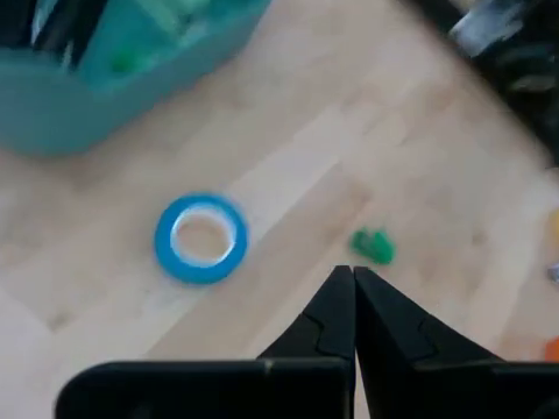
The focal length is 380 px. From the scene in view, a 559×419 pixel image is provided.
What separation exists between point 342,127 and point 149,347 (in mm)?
259

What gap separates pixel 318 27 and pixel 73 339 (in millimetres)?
374

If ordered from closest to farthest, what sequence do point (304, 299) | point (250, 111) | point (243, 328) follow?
point (243, 328)
point (304, 299)
point (250, 111)

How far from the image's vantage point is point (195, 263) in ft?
0.839

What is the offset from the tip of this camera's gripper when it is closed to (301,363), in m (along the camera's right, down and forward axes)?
(-0.018, -0.005, -0.072)

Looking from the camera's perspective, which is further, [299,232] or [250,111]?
[250,111]

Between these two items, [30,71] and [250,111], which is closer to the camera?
[30,71]

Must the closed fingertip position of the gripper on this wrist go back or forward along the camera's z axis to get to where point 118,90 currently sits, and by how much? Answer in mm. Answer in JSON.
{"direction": "forward", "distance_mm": 117}

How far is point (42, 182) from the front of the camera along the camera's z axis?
267 millimetres

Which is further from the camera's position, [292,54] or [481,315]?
[292,54]

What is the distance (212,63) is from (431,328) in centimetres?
30.9

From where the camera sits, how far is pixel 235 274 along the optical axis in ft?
0.941

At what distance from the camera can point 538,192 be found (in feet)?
1.479

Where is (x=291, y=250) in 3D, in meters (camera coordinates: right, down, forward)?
(0.011, 0.034, 0.308)

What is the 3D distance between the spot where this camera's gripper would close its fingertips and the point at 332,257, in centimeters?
21.3

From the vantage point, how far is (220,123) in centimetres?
33.0

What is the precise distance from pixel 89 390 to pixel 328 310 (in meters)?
0.048

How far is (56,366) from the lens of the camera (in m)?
0.232

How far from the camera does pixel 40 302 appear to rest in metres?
0.241

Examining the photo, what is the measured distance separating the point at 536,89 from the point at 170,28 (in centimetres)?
45.3

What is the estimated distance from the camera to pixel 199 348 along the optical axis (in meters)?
0.260

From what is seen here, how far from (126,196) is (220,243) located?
75mm

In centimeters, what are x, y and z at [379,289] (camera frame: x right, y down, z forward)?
(2.4, 1.9, 8.7)

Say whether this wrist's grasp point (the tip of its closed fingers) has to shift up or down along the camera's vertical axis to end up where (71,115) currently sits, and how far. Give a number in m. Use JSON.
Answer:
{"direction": "up", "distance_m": 0.073}

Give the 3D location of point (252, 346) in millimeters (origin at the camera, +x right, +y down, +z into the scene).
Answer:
(-19, 98, 271)

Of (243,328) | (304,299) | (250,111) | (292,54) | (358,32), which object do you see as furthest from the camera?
(358,32)

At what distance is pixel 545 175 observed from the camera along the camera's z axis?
46.9cm
